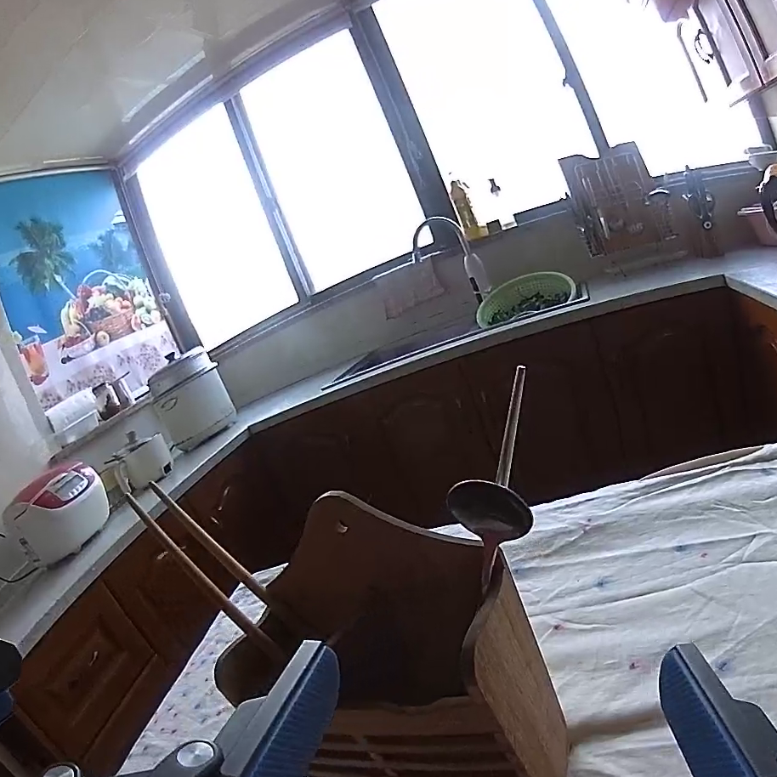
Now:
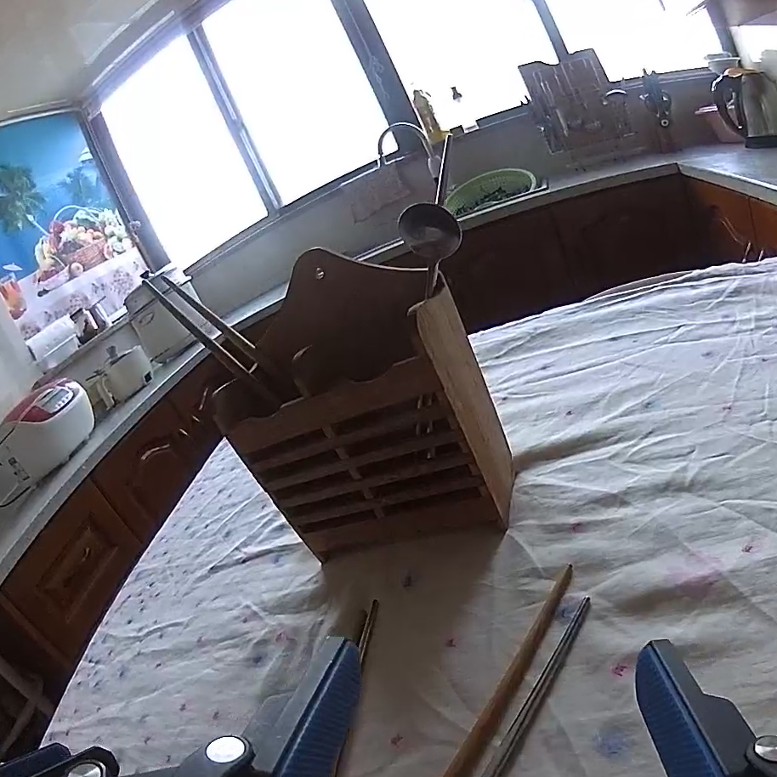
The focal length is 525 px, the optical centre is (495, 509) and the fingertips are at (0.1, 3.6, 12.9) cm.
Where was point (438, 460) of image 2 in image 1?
out of view
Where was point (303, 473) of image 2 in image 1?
[327, 759]
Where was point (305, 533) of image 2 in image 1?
out of view
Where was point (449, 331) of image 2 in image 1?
[509, 642]
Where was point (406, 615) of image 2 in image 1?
out of view
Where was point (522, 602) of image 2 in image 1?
out of view
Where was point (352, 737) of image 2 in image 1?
out of view
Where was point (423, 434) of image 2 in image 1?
[473, 760]
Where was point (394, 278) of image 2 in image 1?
[436, 547]
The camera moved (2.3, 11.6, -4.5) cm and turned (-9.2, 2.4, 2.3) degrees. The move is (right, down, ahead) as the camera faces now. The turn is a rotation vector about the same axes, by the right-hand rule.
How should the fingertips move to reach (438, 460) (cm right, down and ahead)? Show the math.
Match in image 1: out of view, so can't triangulate
Estimated depth ≈ 28.4 cm
Right of the camera = (x - centre x) × depth / focal length = (438 - 495) × 28.4 / 525 = -3.1 cm
Down from the camera = (y - centre y) × depth / focal length = (460 - 509) × 28.4 / 525 = -2.7 cm
From the fingertips = (right, down, depth) - fingertips = (-3.1, -2.7, 28.4) - (0.1, 3.6, 12.9) = (-3.2, -6.3, 15.5) cm
If I closed now, would that point be between the fingertips? no
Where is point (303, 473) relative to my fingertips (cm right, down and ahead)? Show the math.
Match in image 1: (327, 759)
Lens distortion: too large to triangulate
Estimated depth ≈ 30.1 cm
Right of the camera ≈ -11.6 cm
Down from the camera ≈ -2.2 cm
From the fingertips = (right, down, depth) - fingertips = (-11.6, -2.2, 30.1) - (0.1, 3.6, 12.9) = (-11.7, -5.8, 17.2) cm
If I closed now, would that point be between the fingertips? no
